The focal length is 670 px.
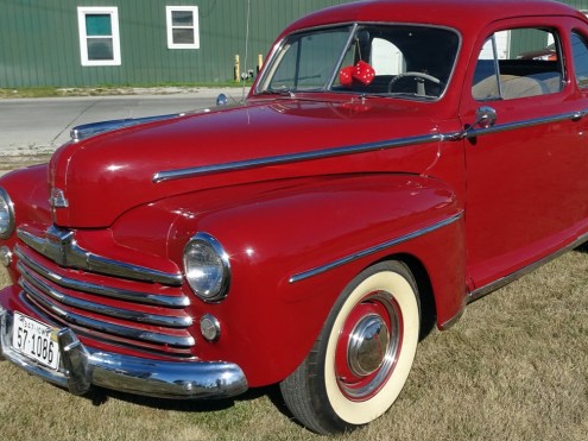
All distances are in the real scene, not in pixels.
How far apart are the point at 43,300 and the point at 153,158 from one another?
763 millimetres

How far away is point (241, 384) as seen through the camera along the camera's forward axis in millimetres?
2310

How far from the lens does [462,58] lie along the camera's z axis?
127 inches

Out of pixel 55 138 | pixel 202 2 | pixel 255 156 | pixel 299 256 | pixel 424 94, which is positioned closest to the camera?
pixel 299 256

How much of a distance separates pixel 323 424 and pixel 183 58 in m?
18.1

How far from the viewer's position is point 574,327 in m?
3.56

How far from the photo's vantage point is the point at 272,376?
7.64ft

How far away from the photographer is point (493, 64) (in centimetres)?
348

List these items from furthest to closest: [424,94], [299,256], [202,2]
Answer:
1. [202,2]
2. [424,94]
3. [299,256]

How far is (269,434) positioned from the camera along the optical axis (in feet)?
8.88

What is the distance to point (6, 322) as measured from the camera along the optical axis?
112 inches

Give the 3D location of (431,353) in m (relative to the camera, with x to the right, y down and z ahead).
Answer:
(0.69, 0.67, 3.34)

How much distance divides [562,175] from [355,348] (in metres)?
1.90

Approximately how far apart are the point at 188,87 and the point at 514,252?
16.1 m

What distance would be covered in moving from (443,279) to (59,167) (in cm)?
167

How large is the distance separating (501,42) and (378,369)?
6.18 feet

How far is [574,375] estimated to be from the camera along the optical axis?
121 inches

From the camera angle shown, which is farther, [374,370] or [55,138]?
[55,138]

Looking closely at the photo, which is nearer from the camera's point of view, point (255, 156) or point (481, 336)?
point (255, 156)

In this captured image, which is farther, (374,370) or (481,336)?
(481,336)

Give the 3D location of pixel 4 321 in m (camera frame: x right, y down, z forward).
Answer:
(-1.22, 0.42, 2.85)

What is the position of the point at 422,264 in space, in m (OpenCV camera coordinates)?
(0.54, 0.18, 2.80)

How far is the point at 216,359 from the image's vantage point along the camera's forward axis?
2361mm
